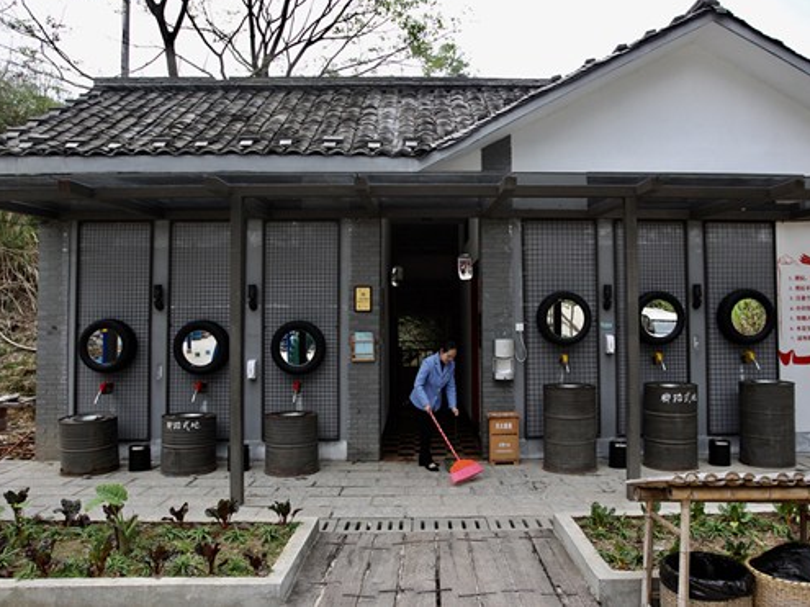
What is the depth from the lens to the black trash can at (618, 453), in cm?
672.7
